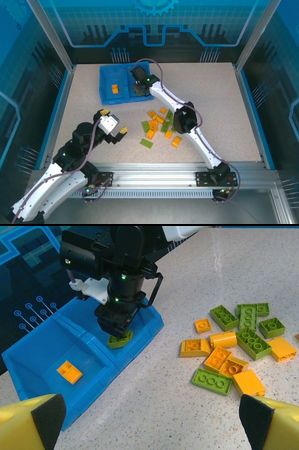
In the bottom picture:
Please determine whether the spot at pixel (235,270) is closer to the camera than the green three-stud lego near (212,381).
No
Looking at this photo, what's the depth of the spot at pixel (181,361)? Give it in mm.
385mm
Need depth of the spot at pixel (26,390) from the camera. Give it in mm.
328mm
